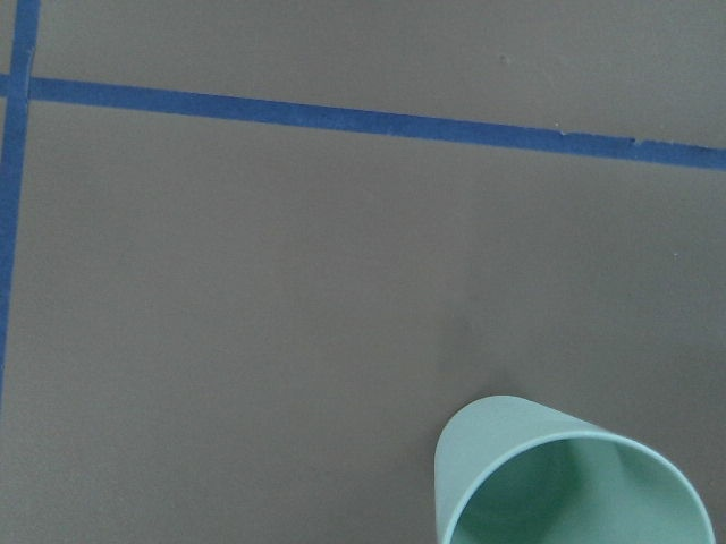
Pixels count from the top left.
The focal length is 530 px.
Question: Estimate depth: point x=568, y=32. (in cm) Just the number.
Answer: 22.5

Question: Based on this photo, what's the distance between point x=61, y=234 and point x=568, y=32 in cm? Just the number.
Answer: 23.5

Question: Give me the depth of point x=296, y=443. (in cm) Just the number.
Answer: 23.0

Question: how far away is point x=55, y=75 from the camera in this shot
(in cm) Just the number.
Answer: 22.5

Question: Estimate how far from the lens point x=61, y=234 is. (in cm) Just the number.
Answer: 22.7

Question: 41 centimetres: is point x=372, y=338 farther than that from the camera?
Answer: No

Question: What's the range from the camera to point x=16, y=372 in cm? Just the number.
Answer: 22.9

